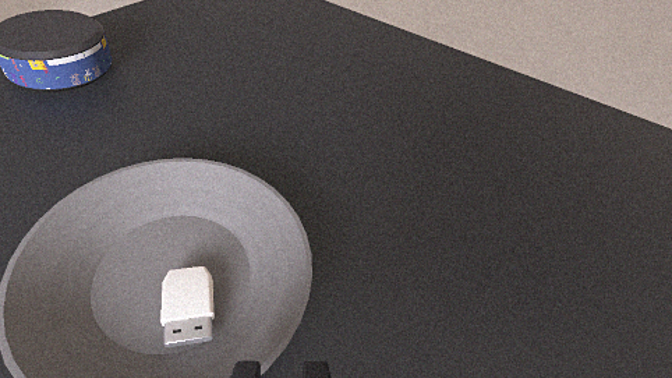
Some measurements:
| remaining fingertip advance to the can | 150 millimeters |
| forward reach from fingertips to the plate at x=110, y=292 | 46 millimeters |
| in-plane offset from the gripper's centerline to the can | 189 millimeters to the left, 169 millimeters up |
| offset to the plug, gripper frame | 48 millimeters to the left, 13 millimeters up, 34 millimeters forward |
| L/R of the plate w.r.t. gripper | Left |
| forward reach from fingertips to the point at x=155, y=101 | 176 millimeters |
